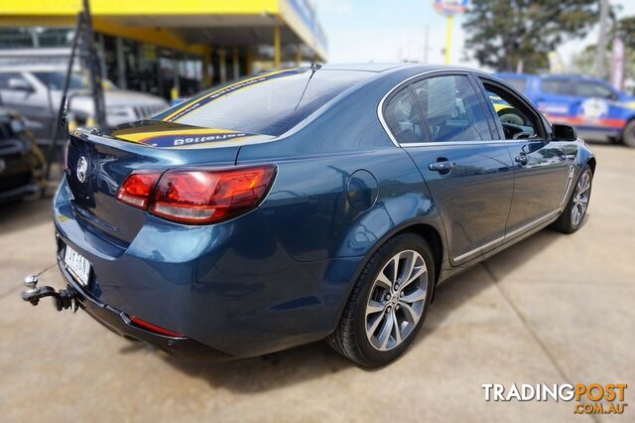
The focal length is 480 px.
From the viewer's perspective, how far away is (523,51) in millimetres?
42188

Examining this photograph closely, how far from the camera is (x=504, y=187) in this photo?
300 centimetres

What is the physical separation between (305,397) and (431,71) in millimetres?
1881

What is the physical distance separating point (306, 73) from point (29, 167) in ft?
12.8

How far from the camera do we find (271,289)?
6.16 feet

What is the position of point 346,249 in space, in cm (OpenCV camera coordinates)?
(12, 16, 204)

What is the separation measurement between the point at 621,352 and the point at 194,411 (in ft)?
7.33

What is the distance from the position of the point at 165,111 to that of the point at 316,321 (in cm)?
168

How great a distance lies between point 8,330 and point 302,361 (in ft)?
5.86

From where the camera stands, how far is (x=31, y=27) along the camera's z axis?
14023mm

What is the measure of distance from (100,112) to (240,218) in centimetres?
662

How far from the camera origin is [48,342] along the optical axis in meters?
2.71

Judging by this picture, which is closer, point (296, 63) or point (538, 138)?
point (538, 138)

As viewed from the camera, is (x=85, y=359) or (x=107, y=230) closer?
(x=107, y=230)

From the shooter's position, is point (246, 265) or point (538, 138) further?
point (538, 138)

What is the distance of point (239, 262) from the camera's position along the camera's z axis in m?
1.78

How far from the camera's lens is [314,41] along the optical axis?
20.5m

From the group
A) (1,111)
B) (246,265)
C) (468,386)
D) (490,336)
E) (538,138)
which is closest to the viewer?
(246,265)

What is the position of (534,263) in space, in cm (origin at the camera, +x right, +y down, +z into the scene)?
(175, 42, 387)

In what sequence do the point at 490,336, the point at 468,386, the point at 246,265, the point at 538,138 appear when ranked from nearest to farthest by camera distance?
1. the point at 246,265
2. the point at 468,386
3. the point at 490,336
4. the point at 538,138

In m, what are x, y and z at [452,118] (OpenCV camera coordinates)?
(0.79, -0.54, 2.78)

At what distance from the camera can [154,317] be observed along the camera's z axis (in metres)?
1.85

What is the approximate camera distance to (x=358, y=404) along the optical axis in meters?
2.17
